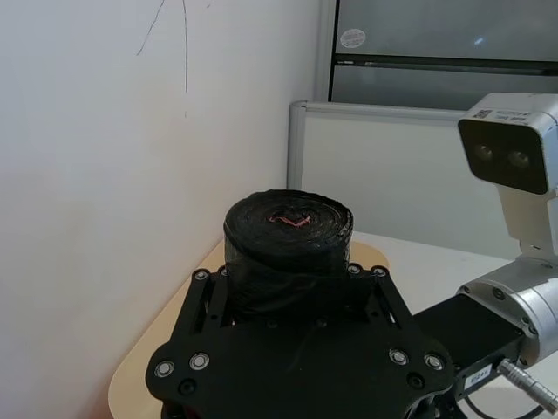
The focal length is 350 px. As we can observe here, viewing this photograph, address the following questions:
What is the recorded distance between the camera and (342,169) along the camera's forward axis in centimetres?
80.3

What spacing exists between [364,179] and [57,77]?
66.4 centimetres

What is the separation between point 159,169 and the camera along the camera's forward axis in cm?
35.9

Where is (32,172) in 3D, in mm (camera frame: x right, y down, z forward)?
(-166, -28, 229)

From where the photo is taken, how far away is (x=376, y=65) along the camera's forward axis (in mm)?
939

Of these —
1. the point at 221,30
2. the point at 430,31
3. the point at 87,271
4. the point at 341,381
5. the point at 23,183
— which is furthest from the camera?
the point at 430,31

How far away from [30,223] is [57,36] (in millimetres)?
129

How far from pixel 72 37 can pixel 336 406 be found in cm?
28.5

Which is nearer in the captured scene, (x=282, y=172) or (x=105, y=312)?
(x=105, y=312)

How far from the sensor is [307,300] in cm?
11.6

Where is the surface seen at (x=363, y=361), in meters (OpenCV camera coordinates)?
(0.024, 0.043, 0.099)

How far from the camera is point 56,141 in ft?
0.797

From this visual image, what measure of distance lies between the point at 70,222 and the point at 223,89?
0.925 ft

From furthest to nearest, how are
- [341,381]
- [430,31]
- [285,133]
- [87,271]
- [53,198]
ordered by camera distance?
[430,31], [285,133], [87,271], [53,198], [341,381]

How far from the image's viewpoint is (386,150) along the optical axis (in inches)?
29.84

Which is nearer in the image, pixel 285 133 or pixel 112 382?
pixel 112 382

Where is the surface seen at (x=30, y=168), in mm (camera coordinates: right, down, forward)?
(-166, -30, 228)

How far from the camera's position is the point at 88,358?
0.986ft

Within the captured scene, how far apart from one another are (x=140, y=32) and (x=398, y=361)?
1.087 ft

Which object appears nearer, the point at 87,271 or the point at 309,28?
the point at 87,271

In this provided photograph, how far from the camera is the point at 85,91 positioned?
10.21 inches

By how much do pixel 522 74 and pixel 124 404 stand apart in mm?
1076

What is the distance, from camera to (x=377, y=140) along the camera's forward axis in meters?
0.754
